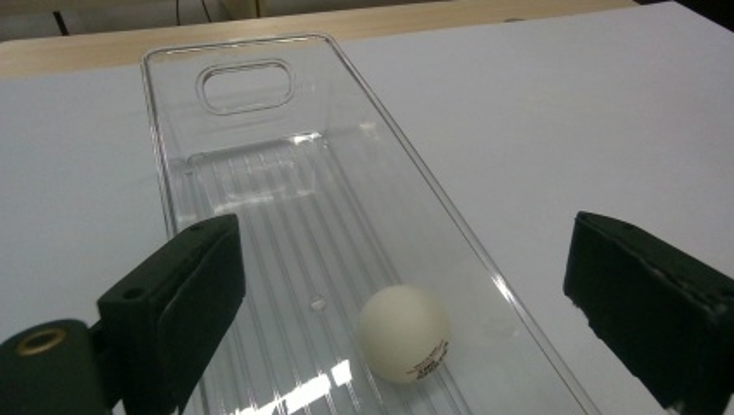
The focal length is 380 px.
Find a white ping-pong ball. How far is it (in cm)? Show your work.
Position in the image: (402, 334)
Endpoints: (404, 286), (404, 383)
Apparent size = 383 - 286 = 97 px
Real size ≈ 3.8 cm
Depth = focal length · real size / apparent size = 380 · 3.8 / 97 = 14.9 cm
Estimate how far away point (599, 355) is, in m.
0.194
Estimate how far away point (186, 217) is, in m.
0.214
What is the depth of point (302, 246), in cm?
21.2
